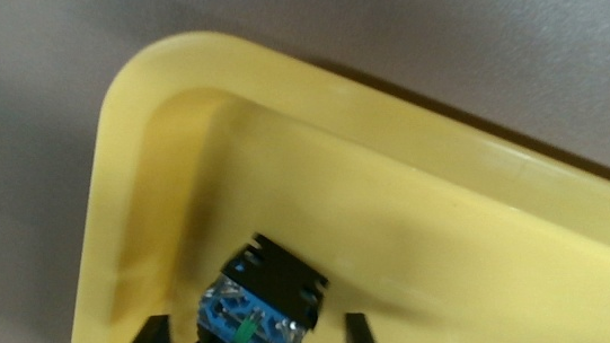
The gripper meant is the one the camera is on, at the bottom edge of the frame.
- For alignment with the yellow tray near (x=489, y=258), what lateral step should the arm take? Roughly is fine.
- 8cm right
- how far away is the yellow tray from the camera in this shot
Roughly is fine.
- 15cm
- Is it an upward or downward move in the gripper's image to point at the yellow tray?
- up
